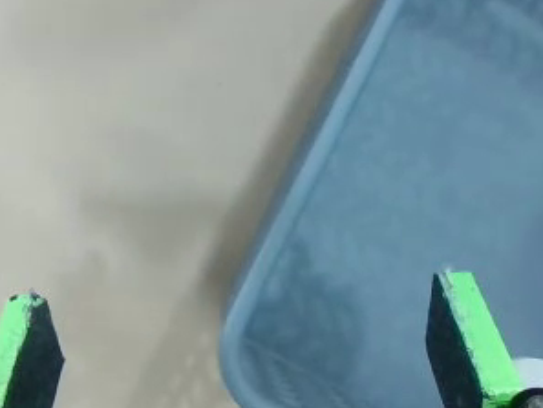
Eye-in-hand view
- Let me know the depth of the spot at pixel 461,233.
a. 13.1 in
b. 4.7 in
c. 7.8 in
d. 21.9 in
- a
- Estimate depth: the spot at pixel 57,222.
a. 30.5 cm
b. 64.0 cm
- a
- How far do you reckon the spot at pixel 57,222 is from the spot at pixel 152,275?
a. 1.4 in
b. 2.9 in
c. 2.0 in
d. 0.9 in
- c
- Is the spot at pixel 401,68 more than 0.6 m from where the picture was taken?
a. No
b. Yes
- a
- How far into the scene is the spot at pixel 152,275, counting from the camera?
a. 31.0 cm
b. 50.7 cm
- a
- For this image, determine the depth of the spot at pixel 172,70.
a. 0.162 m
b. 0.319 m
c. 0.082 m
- b
